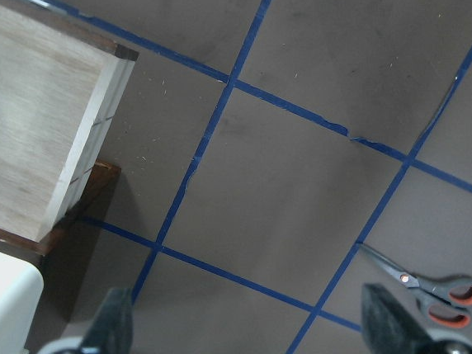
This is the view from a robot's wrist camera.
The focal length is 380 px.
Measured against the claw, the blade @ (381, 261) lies right.
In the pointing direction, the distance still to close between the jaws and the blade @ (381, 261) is 0.333 metres.
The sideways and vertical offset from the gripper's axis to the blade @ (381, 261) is 0.203 metres to the right and 0.113 metres down.
